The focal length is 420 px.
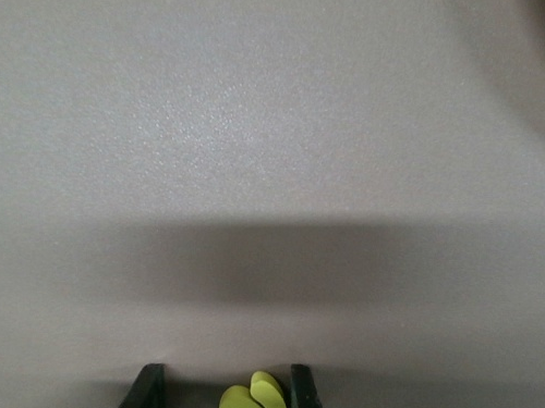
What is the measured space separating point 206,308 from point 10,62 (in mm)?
111

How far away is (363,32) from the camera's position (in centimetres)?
15.0

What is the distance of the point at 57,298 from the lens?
14.7 centimetres

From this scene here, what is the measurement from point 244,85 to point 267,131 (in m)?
0.02

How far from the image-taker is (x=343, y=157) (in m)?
0.15

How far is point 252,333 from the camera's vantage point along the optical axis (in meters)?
0.15

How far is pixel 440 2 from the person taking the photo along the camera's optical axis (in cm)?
15.1

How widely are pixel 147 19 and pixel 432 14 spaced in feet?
0.32

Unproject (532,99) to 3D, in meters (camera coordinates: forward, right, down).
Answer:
(0.153, 0.090, -0.036)

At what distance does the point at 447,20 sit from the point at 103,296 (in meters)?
0.15

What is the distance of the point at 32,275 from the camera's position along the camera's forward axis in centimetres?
14.7

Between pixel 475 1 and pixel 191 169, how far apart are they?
0.373ft

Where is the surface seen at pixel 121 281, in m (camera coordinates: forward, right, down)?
(0.148, -0.054, 0.028)

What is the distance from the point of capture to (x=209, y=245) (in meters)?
0.15

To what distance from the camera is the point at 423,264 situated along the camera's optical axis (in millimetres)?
152

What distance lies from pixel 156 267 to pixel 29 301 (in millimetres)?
48

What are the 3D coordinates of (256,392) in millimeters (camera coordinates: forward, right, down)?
(140, -5, 64)

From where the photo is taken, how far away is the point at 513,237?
153mm
